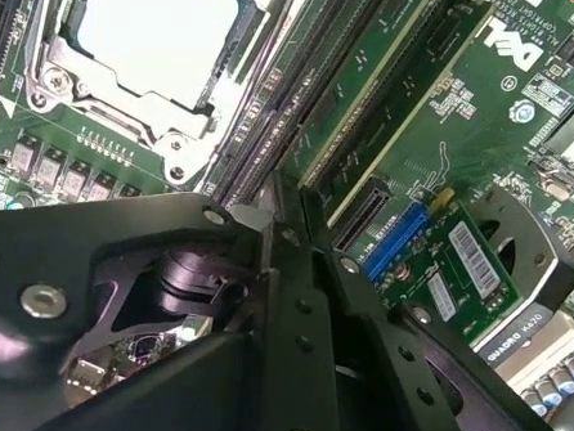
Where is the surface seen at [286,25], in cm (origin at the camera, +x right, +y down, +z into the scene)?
(0.0, -6.1, 16.5)

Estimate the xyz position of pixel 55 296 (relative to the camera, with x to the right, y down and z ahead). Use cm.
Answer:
(-3.4, 1.2, 7.2)

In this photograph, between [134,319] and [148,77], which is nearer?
[134,319]

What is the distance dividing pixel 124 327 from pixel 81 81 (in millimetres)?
106

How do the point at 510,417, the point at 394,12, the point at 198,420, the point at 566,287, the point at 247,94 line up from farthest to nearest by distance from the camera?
1. the point at 247,94
2. the point at 394,12
3. the point at 566,287
4. the point at 510,417
5. the point at 198,420

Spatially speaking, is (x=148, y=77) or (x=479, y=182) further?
(x=479, y=182)

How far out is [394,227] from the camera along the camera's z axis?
8.01 inches

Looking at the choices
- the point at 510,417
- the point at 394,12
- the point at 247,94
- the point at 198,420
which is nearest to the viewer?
the point at 198,420

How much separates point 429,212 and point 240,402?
0.441 feet

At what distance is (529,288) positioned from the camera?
5.31 inches

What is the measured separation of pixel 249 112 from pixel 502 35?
86 millimetres

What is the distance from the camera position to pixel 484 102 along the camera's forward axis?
0.589 ft

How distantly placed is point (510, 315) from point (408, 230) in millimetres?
62

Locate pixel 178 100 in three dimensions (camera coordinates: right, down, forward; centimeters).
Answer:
(-3.7, -3.9, 17.4)

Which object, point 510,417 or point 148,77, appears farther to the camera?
point 148,77

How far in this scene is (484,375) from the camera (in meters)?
0.113

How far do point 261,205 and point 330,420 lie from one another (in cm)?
9.9

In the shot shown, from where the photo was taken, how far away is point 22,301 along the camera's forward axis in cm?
6.8

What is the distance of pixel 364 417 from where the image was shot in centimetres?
8.7

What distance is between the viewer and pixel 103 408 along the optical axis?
64 millimetres

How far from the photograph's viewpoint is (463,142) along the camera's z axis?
0.187m

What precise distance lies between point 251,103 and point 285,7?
0.110 ft

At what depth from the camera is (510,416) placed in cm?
10.2
